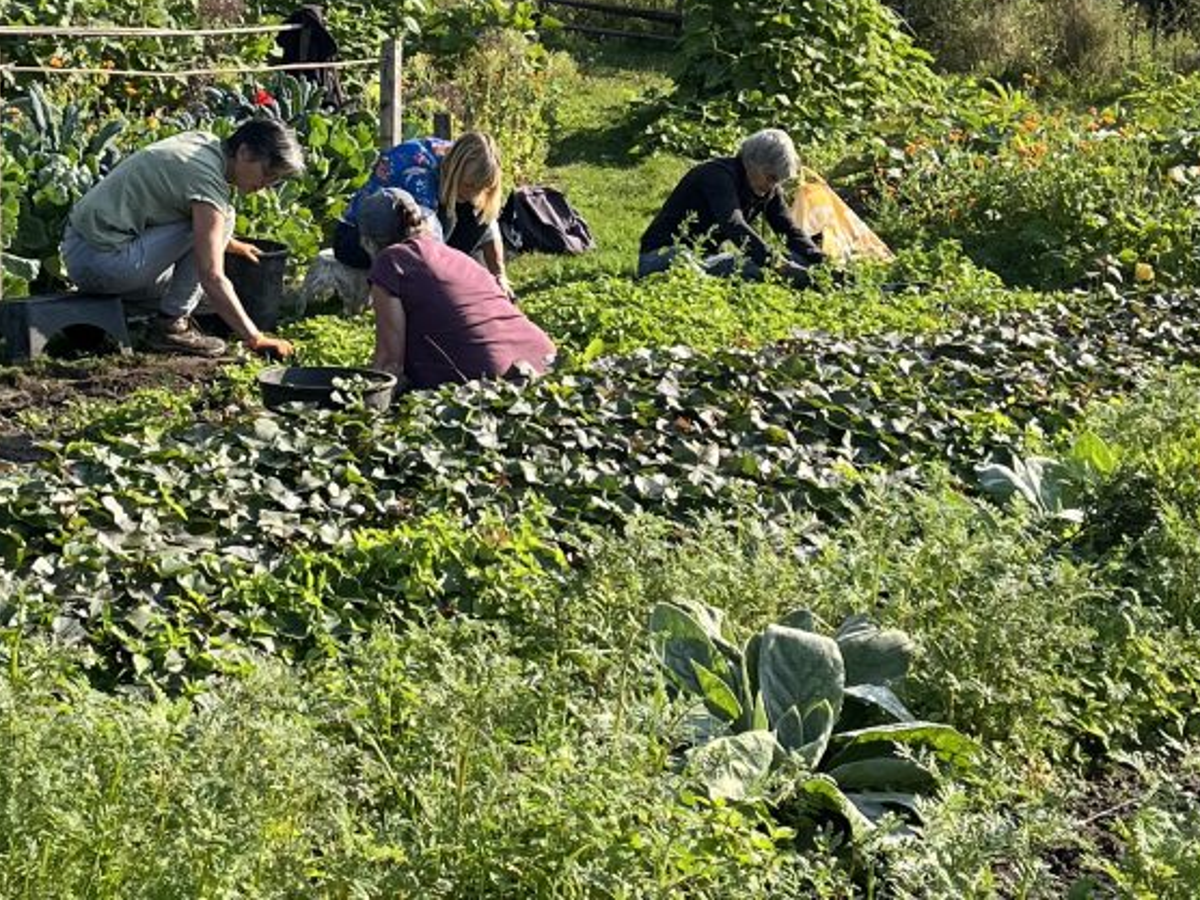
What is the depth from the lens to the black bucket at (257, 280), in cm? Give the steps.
Edges: (266, 240), (266, 331)
True size across the line of sight ≈ 35.9 cm
Size in pixels = 331 − 240 = 91 px
Focal length ≈ 2090 px
Distance from the camera = focal length × true size / size in pixels = 2090 × 35.9 / 91 = 824.5 cm
